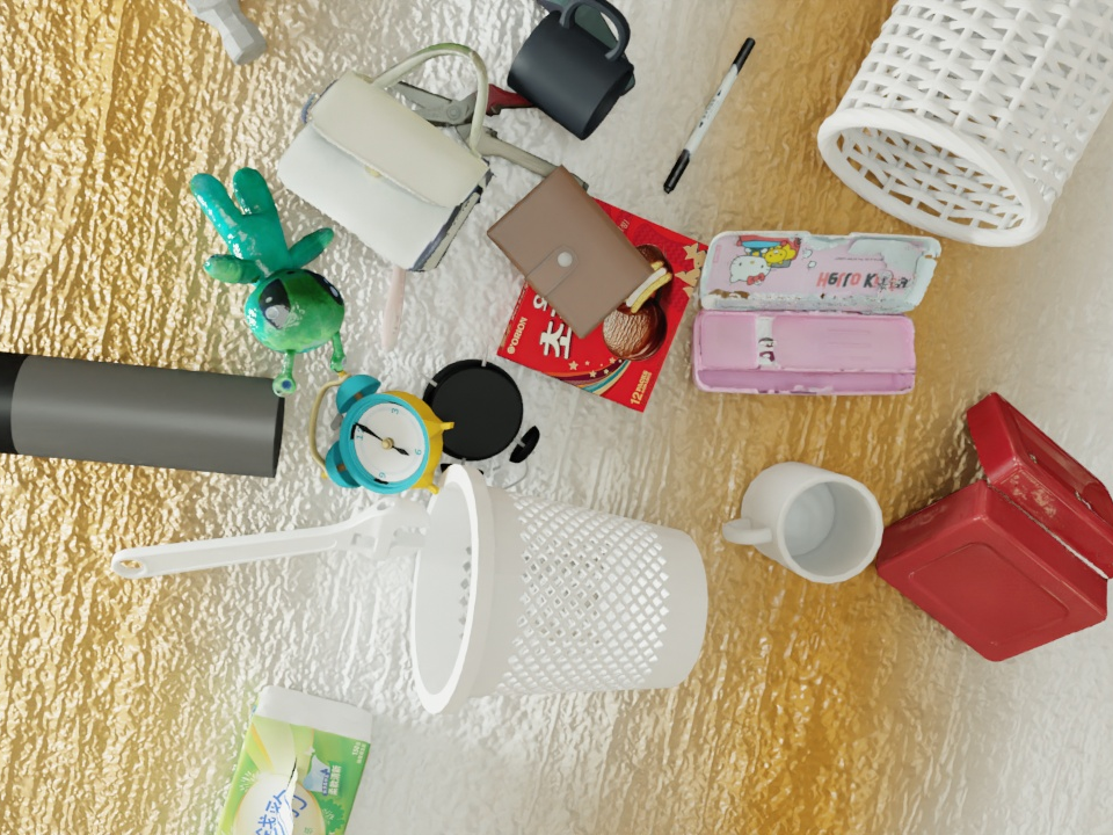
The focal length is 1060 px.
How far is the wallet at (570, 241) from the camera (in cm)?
88.3
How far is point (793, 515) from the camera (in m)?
0.876
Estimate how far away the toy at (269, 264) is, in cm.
86.7
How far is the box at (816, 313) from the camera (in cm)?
92.4
